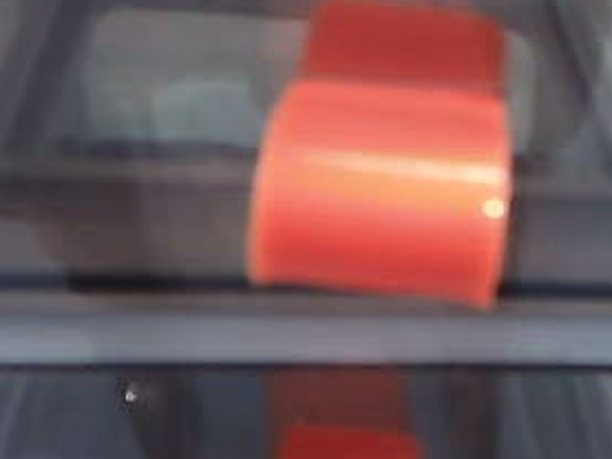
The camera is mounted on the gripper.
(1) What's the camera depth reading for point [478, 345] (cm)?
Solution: 9.1
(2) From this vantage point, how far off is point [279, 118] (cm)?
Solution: 6.6
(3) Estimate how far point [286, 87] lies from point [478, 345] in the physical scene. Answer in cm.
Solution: 3.2
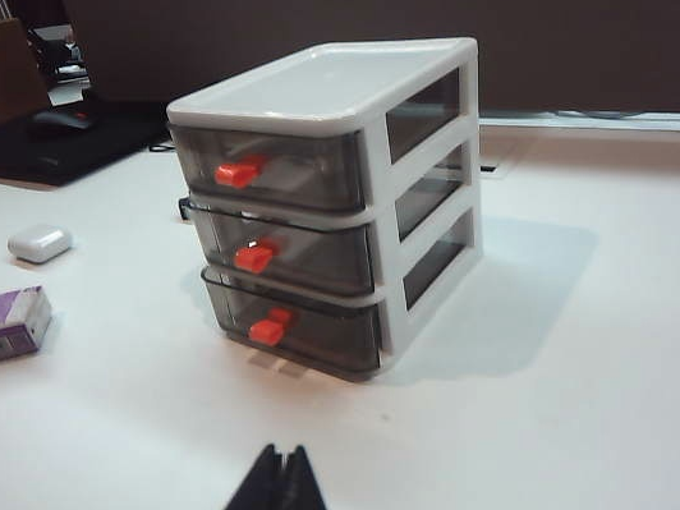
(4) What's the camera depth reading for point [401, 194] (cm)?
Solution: 35.6
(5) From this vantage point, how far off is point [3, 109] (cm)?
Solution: 104.3
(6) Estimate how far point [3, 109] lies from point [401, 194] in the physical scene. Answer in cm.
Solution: 96.7
